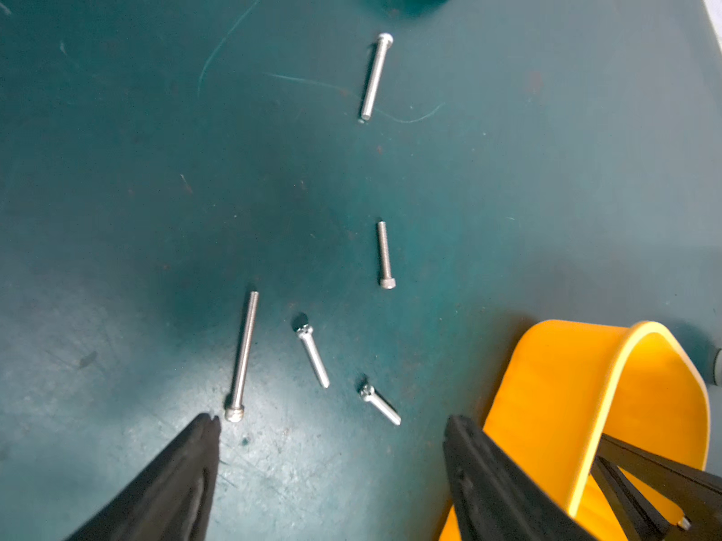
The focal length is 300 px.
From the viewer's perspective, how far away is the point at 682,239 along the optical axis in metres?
0.358

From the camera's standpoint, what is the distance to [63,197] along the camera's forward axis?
101mm

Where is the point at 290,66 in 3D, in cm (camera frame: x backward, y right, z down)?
(-14.0, -3.4, -9.1)

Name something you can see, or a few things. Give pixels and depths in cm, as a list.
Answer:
- longest (242, 356): 13.3 cm
- tray (561, 375): 19.3 cm

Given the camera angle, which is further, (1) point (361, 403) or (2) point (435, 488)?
(2) point (435, 488)

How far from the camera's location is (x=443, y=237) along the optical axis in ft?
0.632

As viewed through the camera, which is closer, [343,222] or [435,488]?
[343,222]

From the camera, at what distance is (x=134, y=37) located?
0.358ft

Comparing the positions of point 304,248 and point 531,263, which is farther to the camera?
point 531,263

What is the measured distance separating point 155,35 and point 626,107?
369 mm

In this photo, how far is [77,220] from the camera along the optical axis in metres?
0.103

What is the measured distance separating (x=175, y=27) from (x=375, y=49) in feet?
0.318

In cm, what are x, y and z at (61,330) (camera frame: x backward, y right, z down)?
(-10.3, -11.1, 2.1)

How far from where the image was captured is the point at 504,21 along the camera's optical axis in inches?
8.24

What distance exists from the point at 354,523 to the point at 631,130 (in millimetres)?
376

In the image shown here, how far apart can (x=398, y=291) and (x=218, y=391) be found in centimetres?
10.5

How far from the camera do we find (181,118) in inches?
4.66

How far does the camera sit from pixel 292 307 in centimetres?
14.6
